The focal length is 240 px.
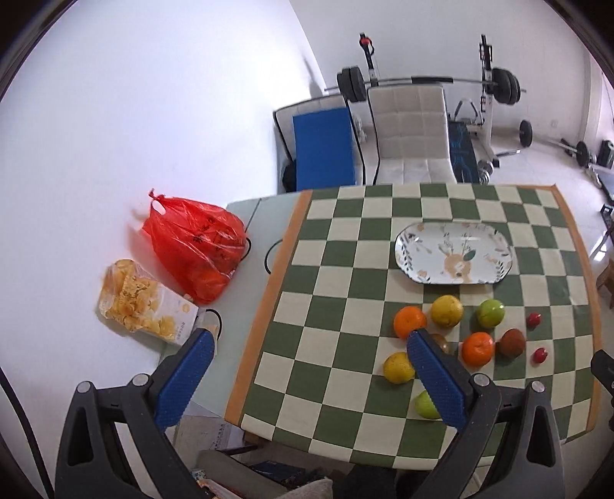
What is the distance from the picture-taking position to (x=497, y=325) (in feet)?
0.954

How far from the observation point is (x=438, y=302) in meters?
0.339

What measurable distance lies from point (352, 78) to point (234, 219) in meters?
1.483

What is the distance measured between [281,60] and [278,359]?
1.613 m

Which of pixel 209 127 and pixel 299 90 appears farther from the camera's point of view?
pixel 299 90

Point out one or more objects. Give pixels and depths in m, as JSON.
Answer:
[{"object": "red plastic bag", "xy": [196, 246], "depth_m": 0.517}]

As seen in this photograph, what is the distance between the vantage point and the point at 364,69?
1.508m

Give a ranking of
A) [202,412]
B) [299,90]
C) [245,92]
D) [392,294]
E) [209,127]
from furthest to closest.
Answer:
[299,90] > [245,92] > [209,127] > [202,412] > [392,294]

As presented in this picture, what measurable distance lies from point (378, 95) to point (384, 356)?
3.558 feet

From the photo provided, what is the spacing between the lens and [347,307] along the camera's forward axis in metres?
0.445

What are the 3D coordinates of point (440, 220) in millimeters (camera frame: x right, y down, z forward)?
(301, -91, 475)

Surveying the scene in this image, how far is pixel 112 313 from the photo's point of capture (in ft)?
1.258

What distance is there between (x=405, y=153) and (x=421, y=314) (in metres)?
1.008

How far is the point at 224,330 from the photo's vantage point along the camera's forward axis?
0.513 meters

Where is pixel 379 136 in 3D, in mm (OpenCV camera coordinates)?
(354, -629, 1036)

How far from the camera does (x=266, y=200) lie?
2.450 ft

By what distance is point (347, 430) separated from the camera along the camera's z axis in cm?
31.2

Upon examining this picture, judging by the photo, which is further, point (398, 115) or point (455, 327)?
point (398, 115)
